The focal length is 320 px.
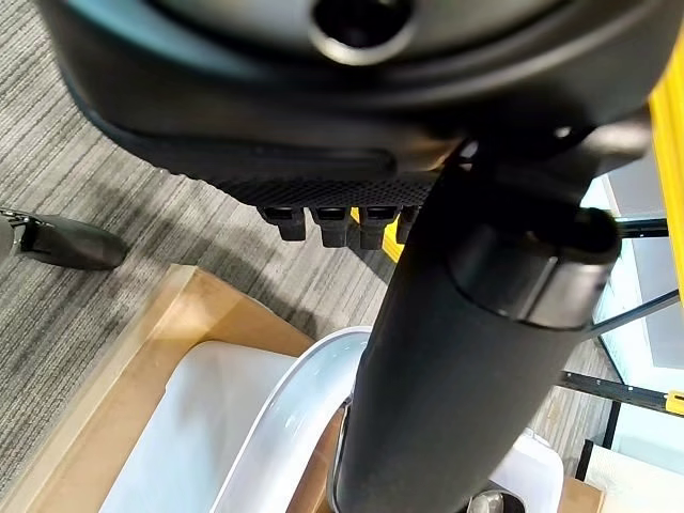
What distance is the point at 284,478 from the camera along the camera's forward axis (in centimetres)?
16.8

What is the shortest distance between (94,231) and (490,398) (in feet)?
1.788

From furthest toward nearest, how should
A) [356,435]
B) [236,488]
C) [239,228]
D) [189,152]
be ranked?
1. [239,228]
2. [236,488]
3. [356,435]
4. [189,152]

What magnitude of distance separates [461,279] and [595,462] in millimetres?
2142

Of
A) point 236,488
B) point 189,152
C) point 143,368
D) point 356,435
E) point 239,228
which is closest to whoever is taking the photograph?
point 189,152

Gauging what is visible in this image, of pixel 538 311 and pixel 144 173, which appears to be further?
pixel 144 173

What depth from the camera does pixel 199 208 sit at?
53.8cm

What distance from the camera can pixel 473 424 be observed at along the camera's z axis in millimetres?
88

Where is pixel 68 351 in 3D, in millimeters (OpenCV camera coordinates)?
(-399, 111, 449)

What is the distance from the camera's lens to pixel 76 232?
1.399 ft

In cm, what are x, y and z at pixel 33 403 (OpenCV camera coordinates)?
(-43.1, 17.7, 42.8)

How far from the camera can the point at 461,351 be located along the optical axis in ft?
0.259

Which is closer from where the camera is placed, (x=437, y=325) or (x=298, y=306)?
(x=437, y=325)

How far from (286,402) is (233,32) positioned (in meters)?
0.183

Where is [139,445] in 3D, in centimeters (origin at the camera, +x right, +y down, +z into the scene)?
(-25.2, 20.2, 37.7)

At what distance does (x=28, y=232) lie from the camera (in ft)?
1.326

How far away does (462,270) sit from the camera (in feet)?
0.235

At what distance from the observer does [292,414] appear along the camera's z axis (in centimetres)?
18.5

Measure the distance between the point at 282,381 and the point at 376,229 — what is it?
10.9 cm

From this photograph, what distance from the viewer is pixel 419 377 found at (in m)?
0.088

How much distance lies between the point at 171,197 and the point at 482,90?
56.9 centimetres

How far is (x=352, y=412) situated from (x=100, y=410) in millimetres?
427

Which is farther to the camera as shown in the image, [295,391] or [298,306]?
[298,306]
